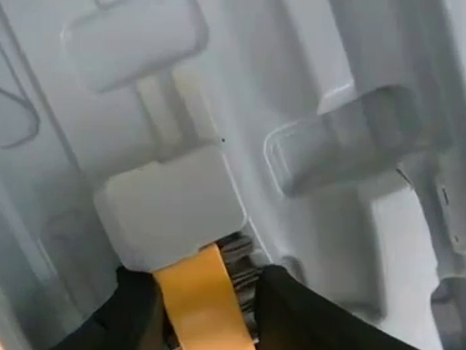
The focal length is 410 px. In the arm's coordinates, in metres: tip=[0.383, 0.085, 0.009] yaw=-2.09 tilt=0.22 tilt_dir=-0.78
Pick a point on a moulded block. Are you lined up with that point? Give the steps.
Moulded block: at (163, 211)
Spot straight below the gripper: (219, 285)
Gap right in the image ~ -0.015 m
Gap up in the image ~ 0.022 m
Image right, in the arm's axes = (cos(yaw), sin(yaw)) = (cos(-2.09), sin(-2.09)) = (-0.496, -0.868)
Image up, in the arm's axes = (-sin(yaw), cos(yaw)) = (0.868, -0.496)
Move = gap right * image right + gap up * image up = -0.015 * (-0.496, -0.868) + 0.022 * (0.868, -0.496) = (0.027, 0.002) m
New position = tip + move = (0.383, 0.085) + (0.027, 0.002) = (0.410, 0.087) m
Length of the move = sqrt(0.027**2 + 0.002**2) = 0.027 m
Lined up (within 0.02 m)? 0.027 >= 0.02, so no
